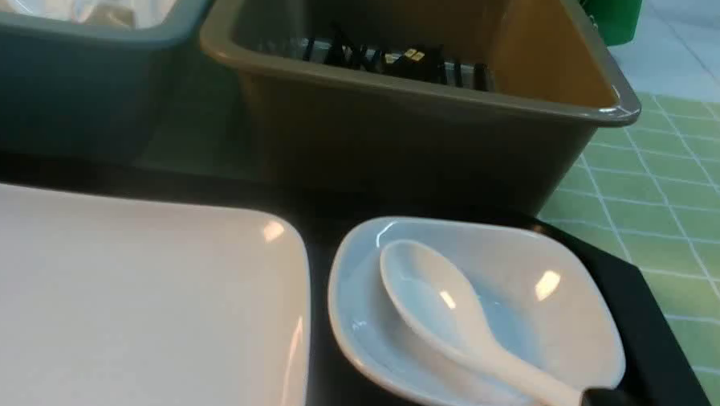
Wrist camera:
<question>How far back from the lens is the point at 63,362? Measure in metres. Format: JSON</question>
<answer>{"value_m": 0.299}</answer>
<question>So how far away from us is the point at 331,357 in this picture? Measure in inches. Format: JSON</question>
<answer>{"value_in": 12.6}</answer>
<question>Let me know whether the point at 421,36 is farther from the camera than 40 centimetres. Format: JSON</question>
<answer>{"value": true}</answer>
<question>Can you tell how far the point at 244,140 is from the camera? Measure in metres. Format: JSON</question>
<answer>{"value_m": 0.485}</answer>
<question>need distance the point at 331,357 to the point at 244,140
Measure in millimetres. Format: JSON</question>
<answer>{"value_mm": 206}</answer>
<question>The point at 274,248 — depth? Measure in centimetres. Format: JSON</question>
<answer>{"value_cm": 35.2}</answer>
